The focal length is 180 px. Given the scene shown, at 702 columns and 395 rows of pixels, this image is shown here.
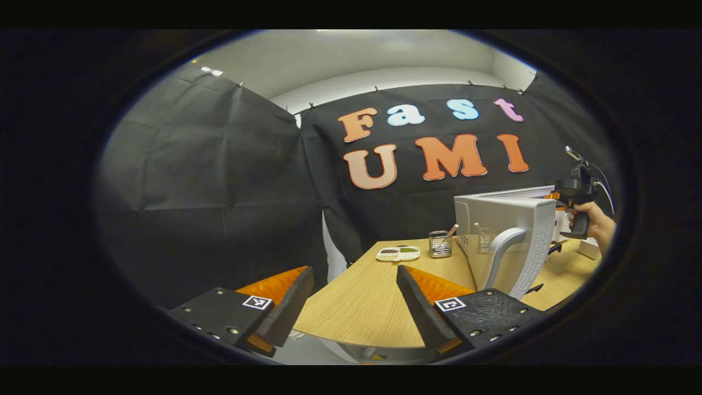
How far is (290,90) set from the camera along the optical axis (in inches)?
74.47

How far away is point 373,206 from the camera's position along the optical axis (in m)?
1.039

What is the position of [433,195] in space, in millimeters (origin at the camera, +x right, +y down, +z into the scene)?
(464, -33, 902)

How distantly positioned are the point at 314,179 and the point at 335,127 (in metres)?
0.479

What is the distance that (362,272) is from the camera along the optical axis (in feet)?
1.654

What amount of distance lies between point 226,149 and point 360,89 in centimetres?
147.7

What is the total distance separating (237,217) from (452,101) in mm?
1444

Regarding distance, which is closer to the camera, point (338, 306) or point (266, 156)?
point (338, 306)

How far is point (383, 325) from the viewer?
0.230 meters

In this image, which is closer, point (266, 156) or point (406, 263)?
point (406, 263)

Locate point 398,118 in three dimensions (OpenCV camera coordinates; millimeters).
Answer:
(316, -610, 1001)

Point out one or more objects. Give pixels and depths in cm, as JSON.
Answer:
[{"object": "dish", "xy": [398, 253], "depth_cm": 62.6}, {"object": "metal cup", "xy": [440, 244], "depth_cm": 54.4}]

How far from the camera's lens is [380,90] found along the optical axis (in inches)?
44.94

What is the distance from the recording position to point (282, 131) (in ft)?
3.720

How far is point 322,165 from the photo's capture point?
1236mm

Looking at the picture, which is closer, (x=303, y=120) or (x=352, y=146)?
(x=352, y=146)

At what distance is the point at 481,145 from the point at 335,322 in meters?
1.136

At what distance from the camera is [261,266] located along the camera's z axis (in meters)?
0.666
